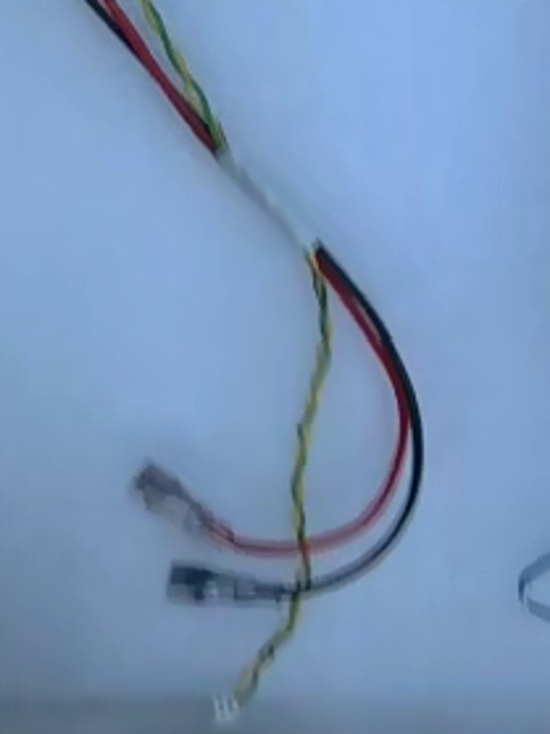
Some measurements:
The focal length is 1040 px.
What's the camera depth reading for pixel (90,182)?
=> The z-distance from the camera to pixel (90,182) is 7.6 inches.
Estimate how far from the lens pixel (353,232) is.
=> Pixel (353,232) is at a depth of 7.7 inches.
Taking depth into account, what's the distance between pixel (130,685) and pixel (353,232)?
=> The Euclidean distance from pixel (130,685) to pixel (353,232) measures 4.1 inches.
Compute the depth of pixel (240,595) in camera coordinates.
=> From the lens, pixel (240,595) is about 8.4 inches away.
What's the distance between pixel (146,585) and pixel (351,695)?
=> In the real scene, pixel (146,585) and pixel (351,695) are separated by 1.9 inches, point to point.
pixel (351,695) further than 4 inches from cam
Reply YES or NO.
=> YES
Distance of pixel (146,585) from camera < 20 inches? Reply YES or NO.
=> YES
